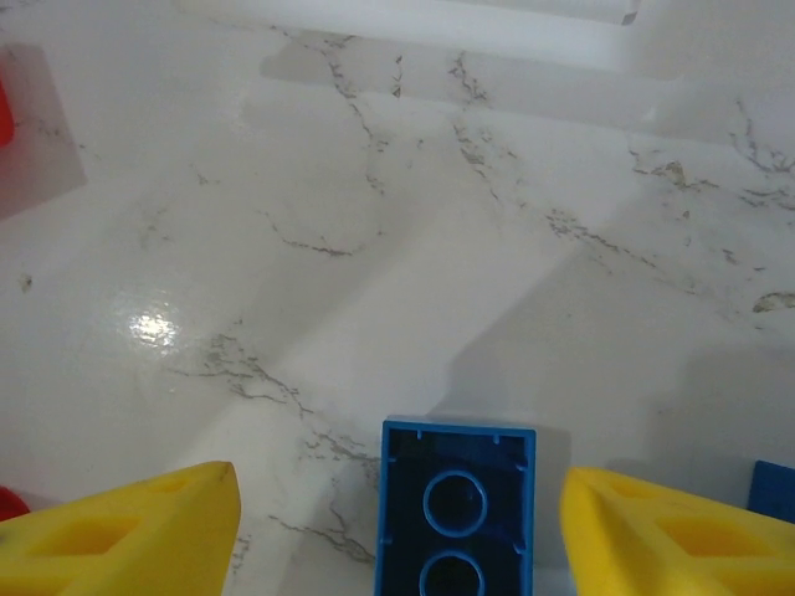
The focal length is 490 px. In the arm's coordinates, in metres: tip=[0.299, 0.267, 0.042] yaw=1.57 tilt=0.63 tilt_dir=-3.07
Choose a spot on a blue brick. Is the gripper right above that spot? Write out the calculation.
Blue brick: at (457, 497)
Where the gripper would land: (402, 482)
Gap right in the picture ≈ 0.011 m
Gap up in the picture ≈ -0.003 m
Picture right, in the arm's axes = (cos(yaw), sin(yaw)) = (cos(1.57), sin(1.57)) = (0.001, 1.000)
Picture up, in the arm's axes = (-sin(yaw), cos(yaw)) = (-1.000, 0.001)
Move = gap right × picture right + gap up × picture up = 0.011 × (0.001, 1.000) + (-0.003) × (-1.000, 0.001) = (0.003, 0.011) m
Goal = tip + move = (0.299, 0.267) + (0.003, 0.011) = (0.302, 0.278) m
Distance to move = √(0.003² + 0.011²) = 0.011 m
Lined up (within 0.02 m)? 0.011 < 0.02, so yes
